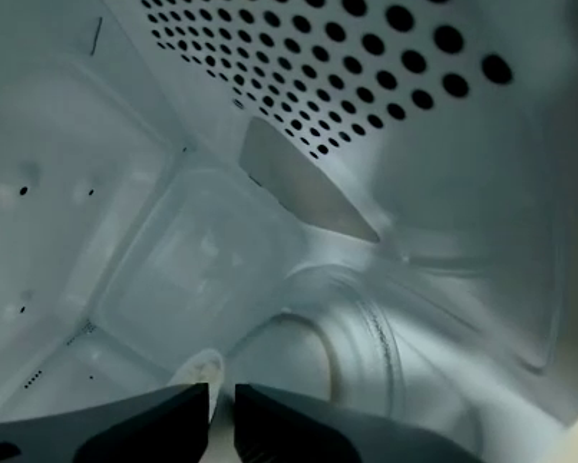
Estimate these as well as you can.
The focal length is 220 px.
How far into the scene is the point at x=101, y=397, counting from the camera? approximately 145 mm
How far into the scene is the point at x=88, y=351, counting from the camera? approximately 174 mm
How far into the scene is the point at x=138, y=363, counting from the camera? approximately 214 mm
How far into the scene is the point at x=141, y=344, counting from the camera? approximately 219 mm
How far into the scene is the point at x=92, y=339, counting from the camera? approximately 190 mm
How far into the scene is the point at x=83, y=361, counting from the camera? approximately 158 mm
